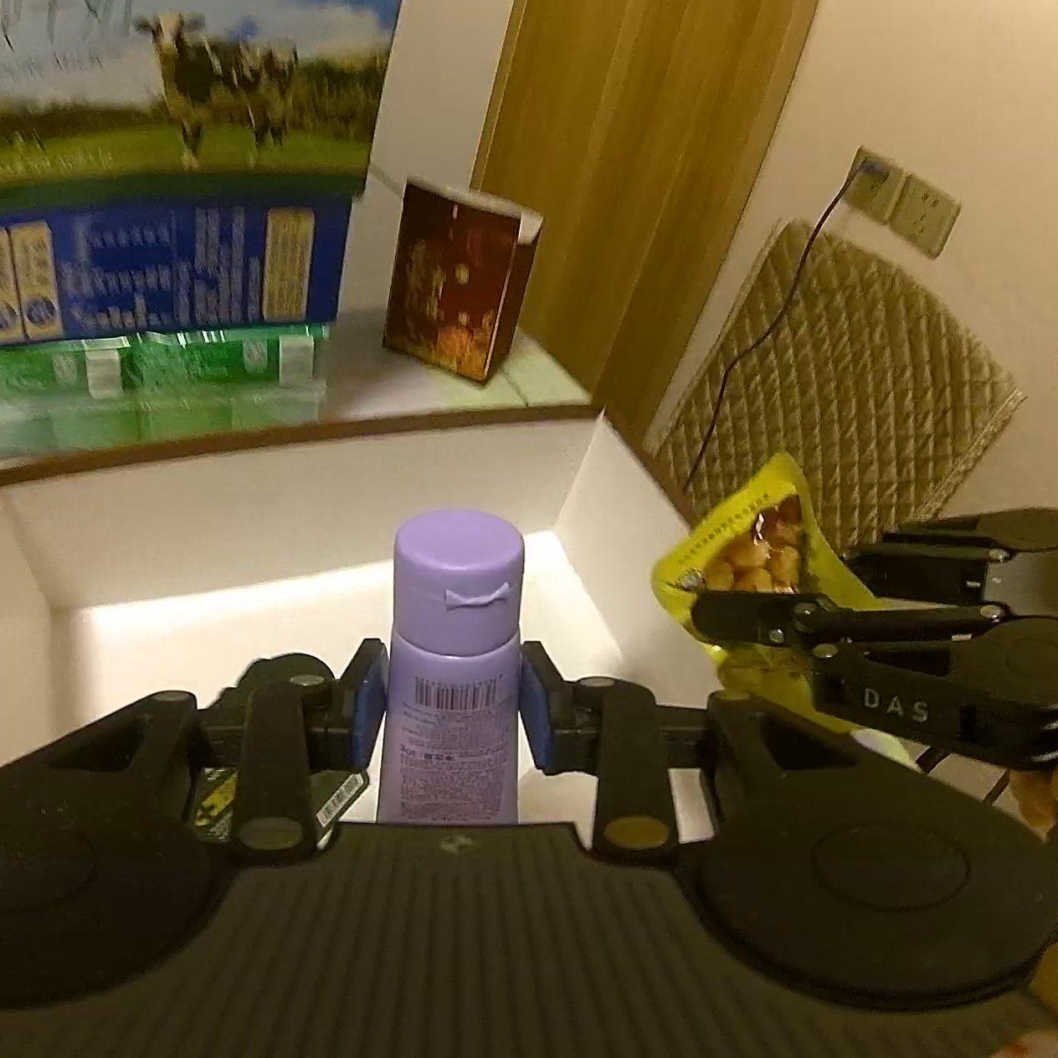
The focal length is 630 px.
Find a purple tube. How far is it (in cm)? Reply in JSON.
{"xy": [457, 640], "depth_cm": 12.4}
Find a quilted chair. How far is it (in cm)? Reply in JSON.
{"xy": [828, 406], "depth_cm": 73.3}
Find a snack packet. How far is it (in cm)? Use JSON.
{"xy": [752, 548], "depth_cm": 21.1}
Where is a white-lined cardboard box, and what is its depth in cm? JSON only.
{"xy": [300, 490], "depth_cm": 31.6}
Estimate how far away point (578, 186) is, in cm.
63.6
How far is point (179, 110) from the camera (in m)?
0.261
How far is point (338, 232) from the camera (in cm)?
35.1
